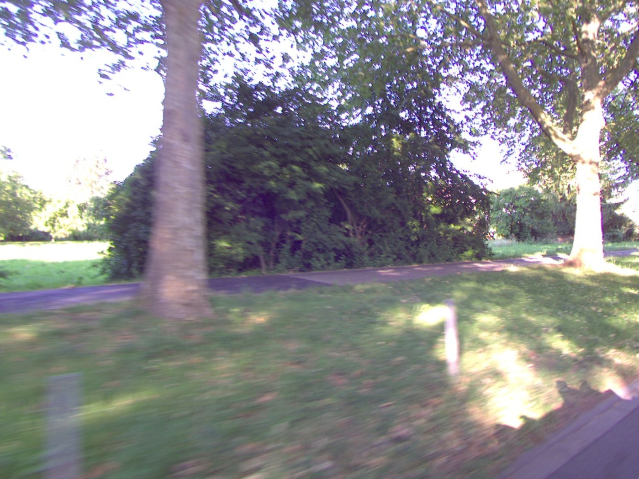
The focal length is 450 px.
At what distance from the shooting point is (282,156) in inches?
526

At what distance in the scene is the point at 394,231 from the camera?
17.6m

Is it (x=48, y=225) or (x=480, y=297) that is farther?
(x=48, y=225)

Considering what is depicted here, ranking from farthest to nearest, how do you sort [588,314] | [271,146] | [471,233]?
[471,233]
[271,146]
[588,314]

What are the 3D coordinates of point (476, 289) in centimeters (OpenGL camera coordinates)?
(333, -103, -972)

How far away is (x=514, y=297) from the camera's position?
8.85 m

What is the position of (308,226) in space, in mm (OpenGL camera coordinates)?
(-356, 406, -14451)

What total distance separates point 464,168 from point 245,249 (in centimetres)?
1520

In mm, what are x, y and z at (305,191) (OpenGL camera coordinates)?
(-464, 1504, -14766)

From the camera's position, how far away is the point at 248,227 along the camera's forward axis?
13523mm

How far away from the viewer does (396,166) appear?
19542mm

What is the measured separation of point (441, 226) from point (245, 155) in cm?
1219

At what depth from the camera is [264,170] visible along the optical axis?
12825 mm

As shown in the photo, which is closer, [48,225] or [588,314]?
[588,314]

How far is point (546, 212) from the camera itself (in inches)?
2137

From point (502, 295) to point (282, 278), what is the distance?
4.92 m

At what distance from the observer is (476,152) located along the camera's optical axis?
2421 centimetres

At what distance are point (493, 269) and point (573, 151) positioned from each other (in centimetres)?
486

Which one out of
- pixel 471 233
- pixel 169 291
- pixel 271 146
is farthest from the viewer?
pixel 471 233

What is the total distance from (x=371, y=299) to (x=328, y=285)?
1601mm

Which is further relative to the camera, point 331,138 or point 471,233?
point 471,233

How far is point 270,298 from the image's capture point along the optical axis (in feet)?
25.4

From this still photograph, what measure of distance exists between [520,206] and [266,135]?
144 ft
